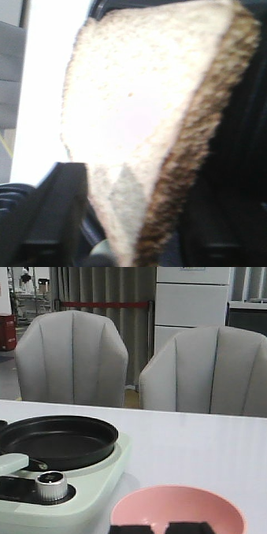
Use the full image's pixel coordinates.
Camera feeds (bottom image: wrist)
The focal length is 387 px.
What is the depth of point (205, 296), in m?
3.059
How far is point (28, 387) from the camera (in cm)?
170.0
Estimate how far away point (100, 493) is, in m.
0.422
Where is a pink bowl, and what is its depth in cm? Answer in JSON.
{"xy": [179, 514], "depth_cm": 43.3}
